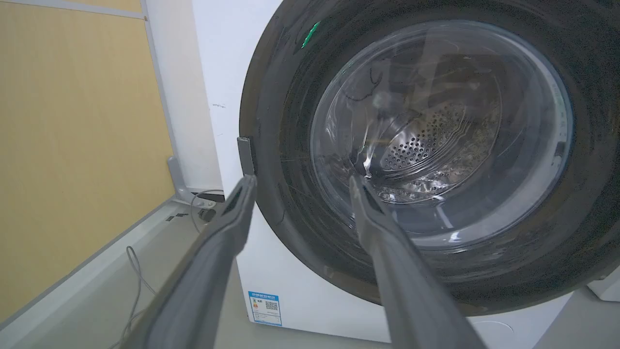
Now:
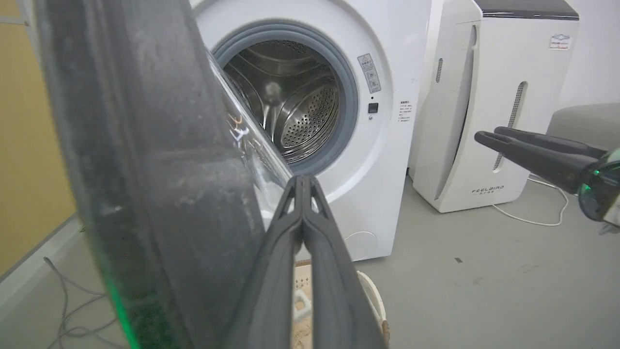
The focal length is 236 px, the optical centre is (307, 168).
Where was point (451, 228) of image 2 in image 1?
out of view
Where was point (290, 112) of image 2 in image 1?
[399, 130]
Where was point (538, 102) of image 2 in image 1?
out of view
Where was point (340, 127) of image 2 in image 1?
[502, 173]
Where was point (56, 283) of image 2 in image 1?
[133, 275]
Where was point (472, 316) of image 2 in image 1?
out of view
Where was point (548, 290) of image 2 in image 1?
out of view
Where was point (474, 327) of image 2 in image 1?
out of view
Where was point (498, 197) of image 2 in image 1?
out of view
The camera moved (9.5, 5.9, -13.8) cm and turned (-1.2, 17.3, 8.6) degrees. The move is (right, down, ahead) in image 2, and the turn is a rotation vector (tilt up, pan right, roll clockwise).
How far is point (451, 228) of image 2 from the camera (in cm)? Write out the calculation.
In image 1: out of view, so can't triangulate
Depth: about 85.3 cm
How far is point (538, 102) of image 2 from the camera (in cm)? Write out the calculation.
In image 1: out of view, so can't triangulate
Depth: about 73.5 cm
